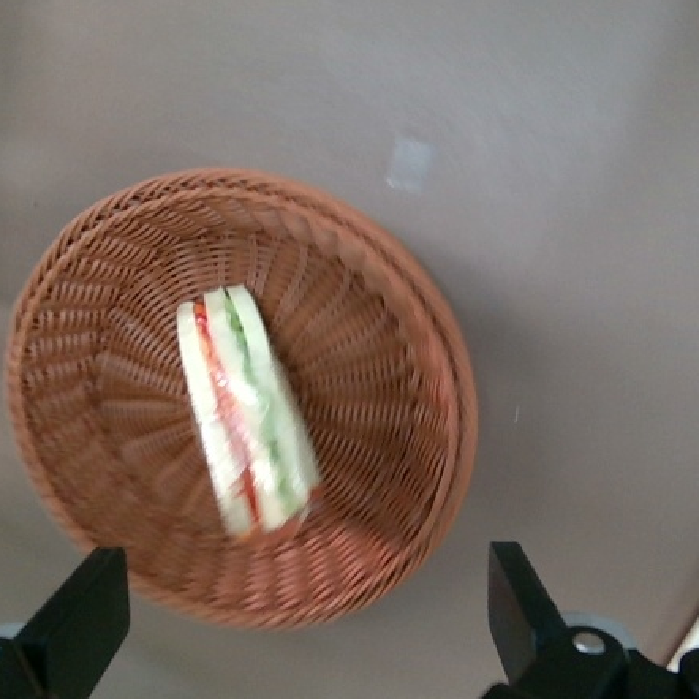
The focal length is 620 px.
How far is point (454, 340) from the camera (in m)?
0.344
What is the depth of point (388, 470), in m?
0.412
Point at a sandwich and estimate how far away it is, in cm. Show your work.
Pixel: (247, 413)
Endpoints: (197, 422), (293, 397)
Size in the image = √((293 − 197)² + (422 − 397)²) = 99 px
True size ≈ 5.5 cm
Distance from the camera = focal length × true size / size in the image = 620 × 5.5 / 99 = 34.4 cm
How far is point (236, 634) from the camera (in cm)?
47.7
